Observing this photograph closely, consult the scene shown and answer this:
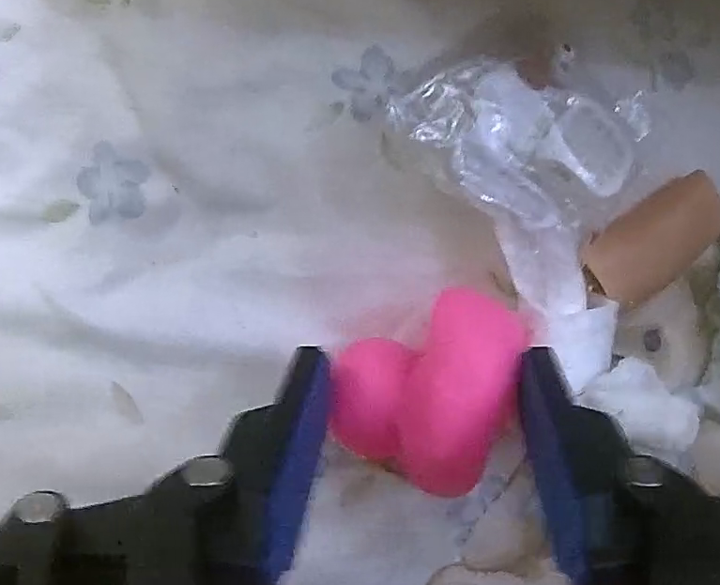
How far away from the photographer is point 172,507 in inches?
2.97

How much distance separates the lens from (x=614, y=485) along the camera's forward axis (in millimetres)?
77

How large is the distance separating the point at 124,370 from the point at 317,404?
0.063 metres

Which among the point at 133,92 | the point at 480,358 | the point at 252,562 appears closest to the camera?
the point at 252,562

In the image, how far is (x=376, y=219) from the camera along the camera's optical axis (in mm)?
145

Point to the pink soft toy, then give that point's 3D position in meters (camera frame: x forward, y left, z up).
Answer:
(431,398), at (0.113, -0.014, -0.021)

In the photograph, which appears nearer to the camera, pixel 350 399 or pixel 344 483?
pixel 350 399

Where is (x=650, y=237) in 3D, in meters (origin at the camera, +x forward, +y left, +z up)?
(0.140, -0.077, 0.013)

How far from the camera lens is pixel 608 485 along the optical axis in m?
0.077

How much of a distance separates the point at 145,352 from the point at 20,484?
0.203 feet

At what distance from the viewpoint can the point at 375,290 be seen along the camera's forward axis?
0.147m

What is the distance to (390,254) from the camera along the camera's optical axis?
0.146m

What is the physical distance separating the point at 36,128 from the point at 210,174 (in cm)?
5.5

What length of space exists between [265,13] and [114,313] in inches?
3.47

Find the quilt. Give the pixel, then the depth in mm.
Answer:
(74,60), 138 mm

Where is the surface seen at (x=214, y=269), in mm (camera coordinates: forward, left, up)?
(145, 37, 5)

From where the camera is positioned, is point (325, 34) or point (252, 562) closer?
point (252, 562)

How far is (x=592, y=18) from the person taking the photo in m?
0.142

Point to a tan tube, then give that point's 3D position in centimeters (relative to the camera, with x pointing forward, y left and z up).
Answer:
[656, 238], at (14.0, -7.9, 1.3)

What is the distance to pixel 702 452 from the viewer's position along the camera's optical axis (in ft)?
0.502
